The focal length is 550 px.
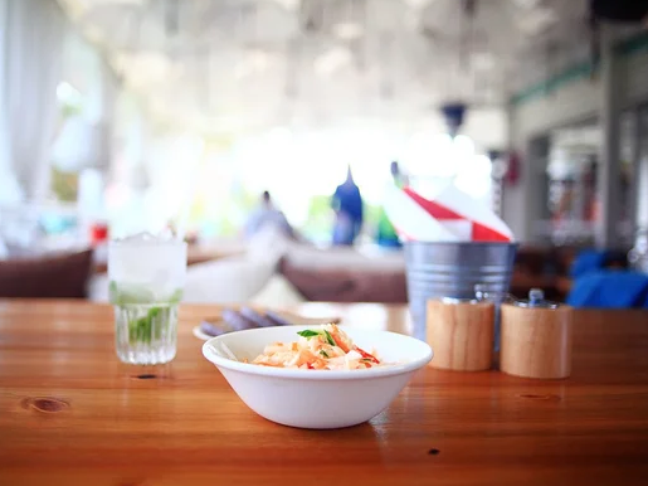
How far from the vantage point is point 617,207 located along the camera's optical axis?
725cm

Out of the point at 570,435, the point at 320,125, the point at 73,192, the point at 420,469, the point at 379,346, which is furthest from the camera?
the point at 320,125

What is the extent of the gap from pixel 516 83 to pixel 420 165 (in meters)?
3.67

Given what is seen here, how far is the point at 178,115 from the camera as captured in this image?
11.1 m

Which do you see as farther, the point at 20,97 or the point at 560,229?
the point at 560,229

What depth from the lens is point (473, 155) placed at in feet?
39.8

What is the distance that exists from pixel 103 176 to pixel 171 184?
408 cm

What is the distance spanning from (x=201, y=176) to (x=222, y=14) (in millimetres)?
8015

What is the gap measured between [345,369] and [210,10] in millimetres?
5760

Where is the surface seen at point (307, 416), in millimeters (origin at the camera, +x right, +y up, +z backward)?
(-15, -159, -502)

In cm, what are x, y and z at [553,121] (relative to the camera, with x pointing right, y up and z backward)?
(379, 201, -917)

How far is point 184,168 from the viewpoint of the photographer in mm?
11914

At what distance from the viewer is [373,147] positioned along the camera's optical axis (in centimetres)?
1300

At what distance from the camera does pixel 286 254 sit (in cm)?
233

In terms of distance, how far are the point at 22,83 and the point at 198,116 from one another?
7714 mm

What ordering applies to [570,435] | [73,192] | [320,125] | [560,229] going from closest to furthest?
[570,435]
[73,192]
[560,229]
[320,125]

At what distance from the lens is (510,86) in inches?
388

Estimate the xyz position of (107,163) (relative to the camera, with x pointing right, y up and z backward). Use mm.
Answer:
(-1704, 629, -4228)

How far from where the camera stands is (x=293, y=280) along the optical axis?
2.20 metres

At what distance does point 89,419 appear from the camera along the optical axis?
0.54 metres

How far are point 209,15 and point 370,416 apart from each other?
19.1ft

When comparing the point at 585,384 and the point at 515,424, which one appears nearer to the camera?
the point at 515,424

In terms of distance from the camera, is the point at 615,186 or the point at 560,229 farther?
the point at 560,229
